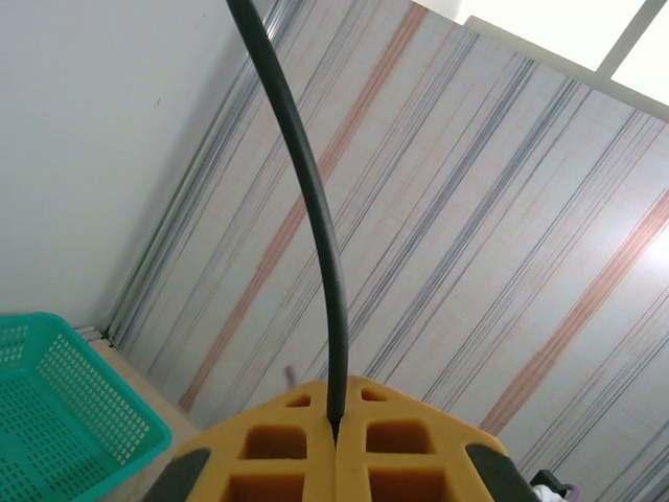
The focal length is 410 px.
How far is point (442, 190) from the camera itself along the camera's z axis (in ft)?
2.442

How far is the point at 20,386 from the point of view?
0.698 m

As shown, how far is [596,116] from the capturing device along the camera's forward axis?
2.178ft

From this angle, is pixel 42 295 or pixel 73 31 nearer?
pixel 73 31

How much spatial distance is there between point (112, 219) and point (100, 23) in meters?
0.389

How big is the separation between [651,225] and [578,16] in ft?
1.376

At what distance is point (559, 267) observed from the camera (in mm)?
689

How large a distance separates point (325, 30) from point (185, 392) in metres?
0.836

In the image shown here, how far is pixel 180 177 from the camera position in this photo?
35.16 inches

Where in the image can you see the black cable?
[316, 198]

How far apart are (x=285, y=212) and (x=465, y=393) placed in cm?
49.0

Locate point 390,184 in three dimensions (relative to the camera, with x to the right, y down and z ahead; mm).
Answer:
(114, -121, 773)

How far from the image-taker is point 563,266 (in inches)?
27.06

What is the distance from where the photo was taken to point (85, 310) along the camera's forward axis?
37.54 inches

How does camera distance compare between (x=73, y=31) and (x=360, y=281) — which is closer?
(x=73, y=31)

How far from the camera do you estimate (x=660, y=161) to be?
639 mm

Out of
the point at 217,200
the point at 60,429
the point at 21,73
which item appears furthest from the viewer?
the point at 217,200

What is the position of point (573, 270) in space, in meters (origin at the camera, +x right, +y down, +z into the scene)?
(0.411, 0.037, 0.683)
